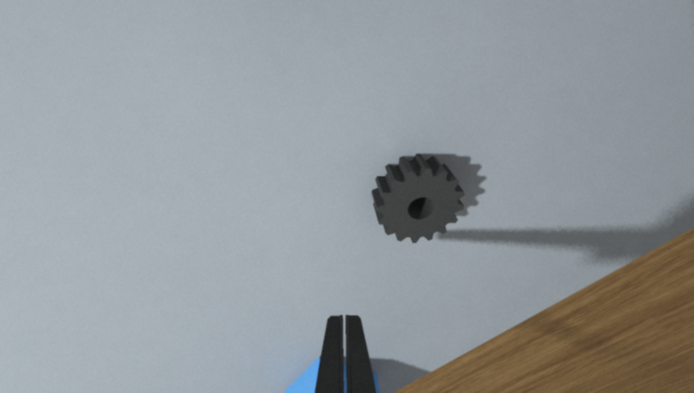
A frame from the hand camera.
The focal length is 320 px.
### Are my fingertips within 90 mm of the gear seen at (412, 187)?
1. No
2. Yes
2

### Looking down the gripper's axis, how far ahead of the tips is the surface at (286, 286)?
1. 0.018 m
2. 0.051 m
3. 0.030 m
2

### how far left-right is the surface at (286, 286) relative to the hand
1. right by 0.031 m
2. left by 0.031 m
2

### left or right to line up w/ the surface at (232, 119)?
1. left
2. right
1

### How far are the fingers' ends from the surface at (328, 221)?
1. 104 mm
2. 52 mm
2

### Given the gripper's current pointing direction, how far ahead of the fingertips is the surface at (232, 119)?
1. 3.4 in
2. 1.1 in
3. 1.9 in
3

